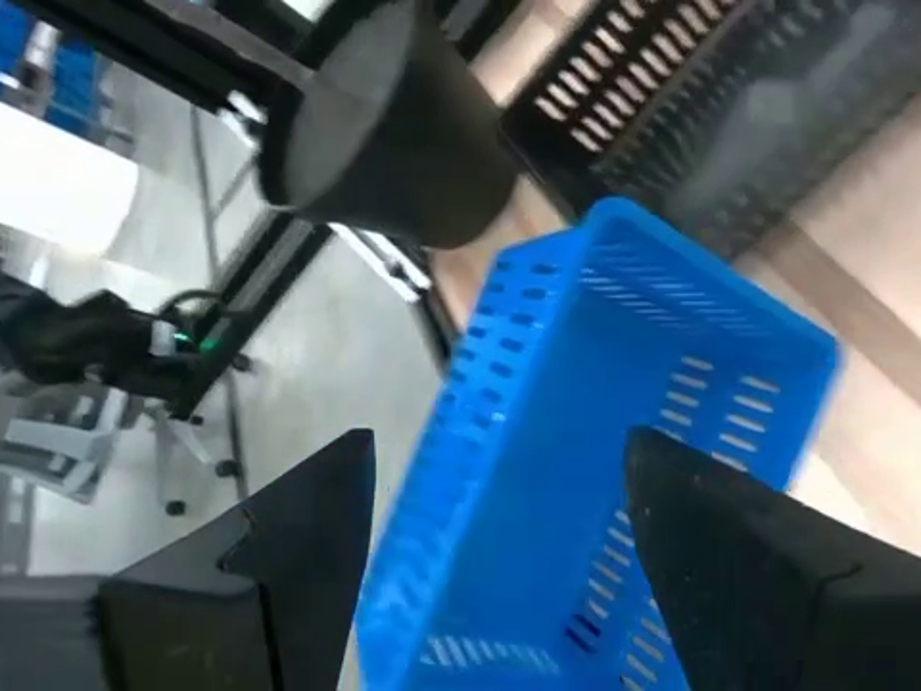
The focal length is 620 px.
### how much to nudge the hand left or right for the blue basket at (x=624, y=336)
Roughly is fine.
right: 5 cm

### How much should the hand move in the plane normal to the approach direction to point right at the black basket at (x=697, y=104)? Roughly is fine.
right: 9 cm, up: 6 cm

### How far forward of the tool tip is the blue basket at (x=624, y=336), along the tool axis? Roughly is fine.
11 cm

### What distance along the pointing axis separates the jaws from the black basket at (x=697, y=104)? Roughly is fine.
18 cm

